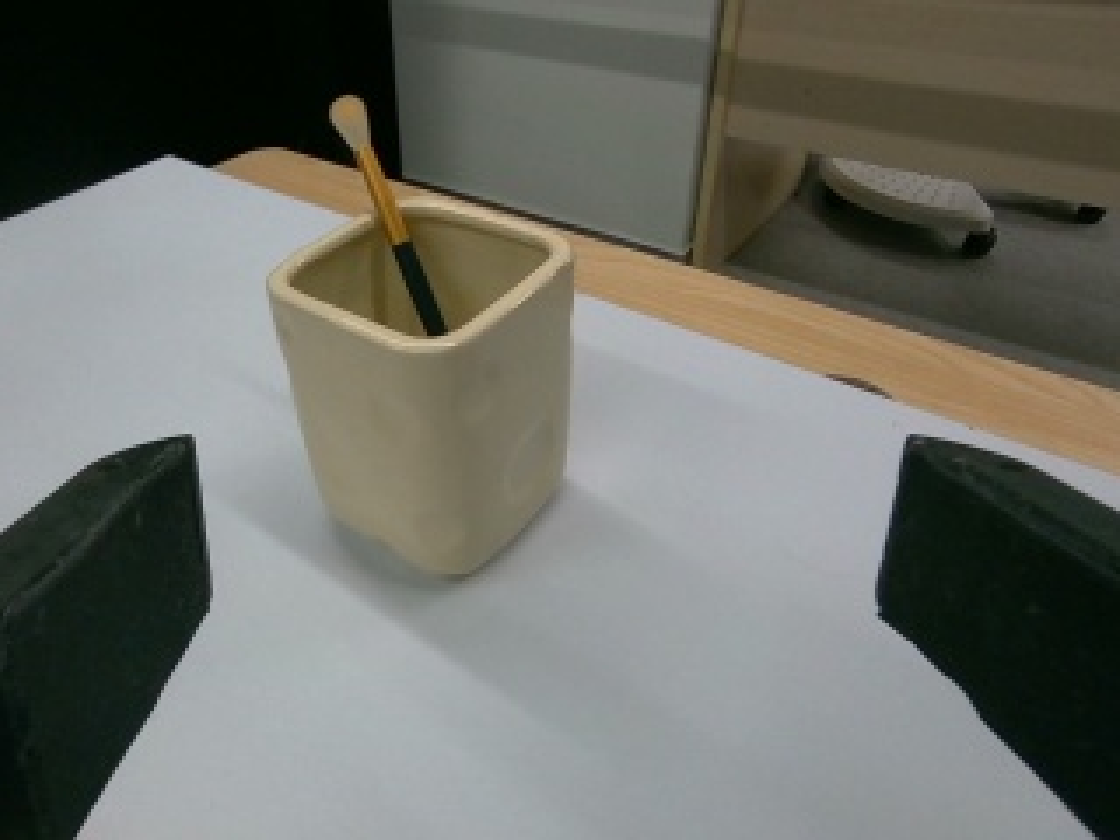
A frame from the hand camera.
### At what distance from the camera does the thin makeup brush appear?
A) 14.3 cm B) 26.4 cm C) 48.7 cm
B

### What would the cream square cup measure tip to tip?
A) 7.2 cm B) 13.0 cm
B

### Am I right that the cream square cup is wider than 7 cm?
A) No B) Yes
B

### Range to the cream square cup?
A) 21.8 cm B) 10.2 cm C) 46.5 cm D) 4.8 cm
A

